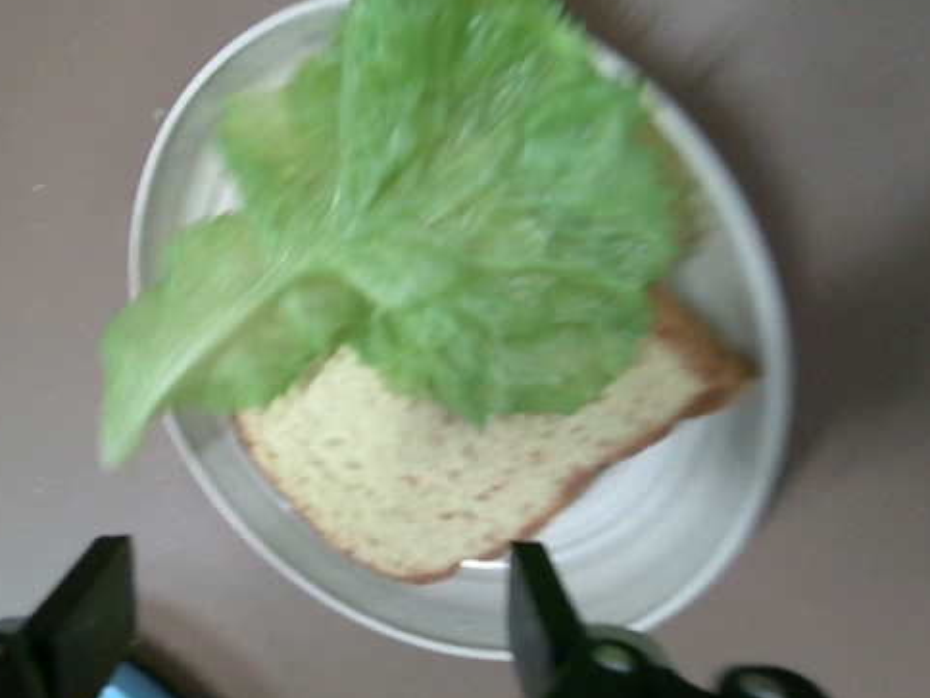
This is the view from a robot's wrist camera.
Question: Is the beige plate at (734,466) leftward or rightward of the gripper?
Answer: right

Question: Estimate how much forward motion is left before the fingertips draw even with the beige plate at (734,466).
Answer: 2.1 centimetres

